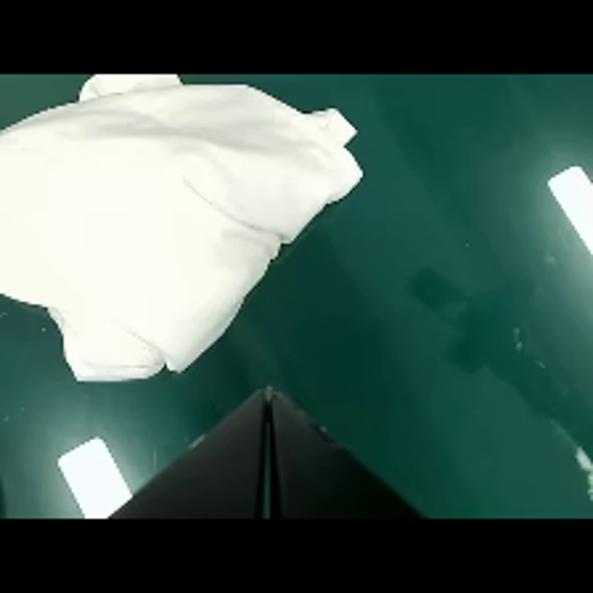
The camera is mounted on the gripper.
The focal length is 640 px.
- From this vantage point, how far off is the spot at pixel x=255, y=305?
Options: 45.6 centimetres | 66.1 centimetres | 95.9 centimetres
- 45.6 centimetres
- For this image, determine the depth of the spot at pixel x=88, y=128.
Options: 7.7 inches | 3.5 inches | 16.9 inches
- 16.9 inches
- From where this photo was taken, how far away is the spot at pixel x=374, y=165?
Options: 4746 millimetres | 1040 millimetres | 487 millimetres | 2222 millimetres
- 487 millimetres
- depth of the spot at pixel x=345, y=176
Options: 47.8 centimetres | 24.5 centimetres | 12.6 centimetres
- 47.8 centimetres
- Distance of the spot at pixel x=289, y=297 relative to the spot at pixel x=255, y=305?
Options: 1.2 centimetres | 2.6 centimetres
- 2.6 centimetres
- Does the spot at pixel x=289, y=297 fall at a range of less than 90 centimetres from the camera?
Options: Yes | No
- Yes
